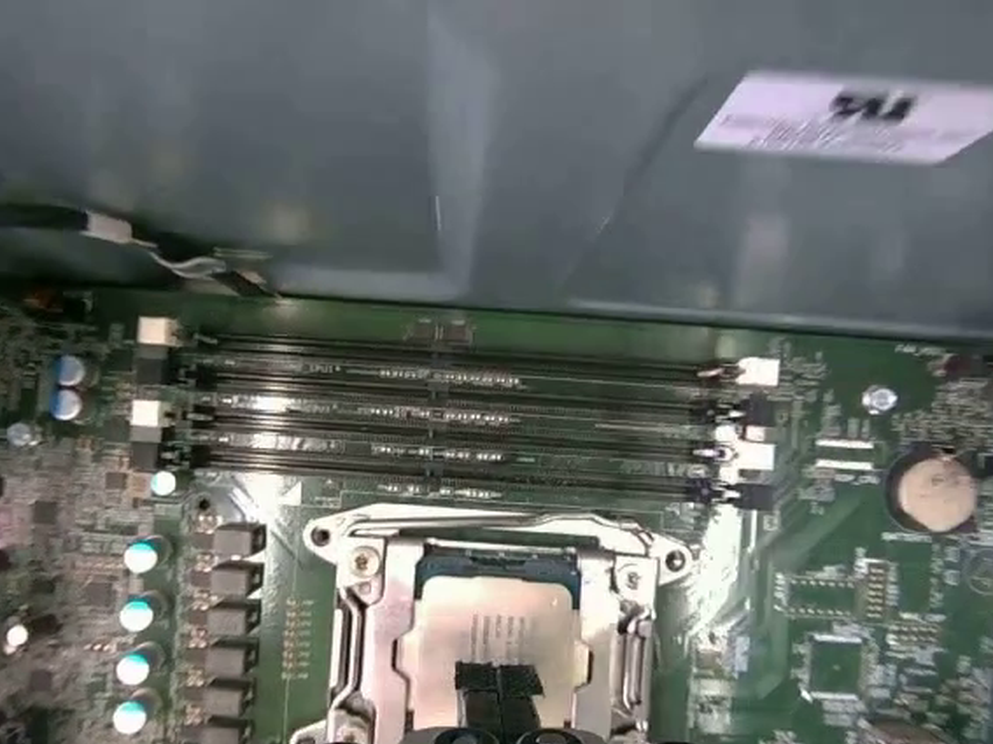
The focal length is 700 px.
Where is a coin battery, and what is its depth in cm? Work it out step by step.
Location: (934, 491)
Endpoints: (911, 466), (965, 520)
Apparent span = √((965 - 911)² + (520 - 466)²) = 76 px
True span ≈ 2.0 cm
Distance = focal length · true span / apparent span = 700 · 2.0 / 76 = 18.4 cm
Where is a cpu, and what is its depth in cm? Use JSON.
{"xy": [487, 618], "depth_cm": 17.8}
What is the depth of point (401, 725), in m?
0.18
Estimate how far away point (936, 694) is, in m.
0.19
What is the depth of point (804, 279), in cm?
14.4
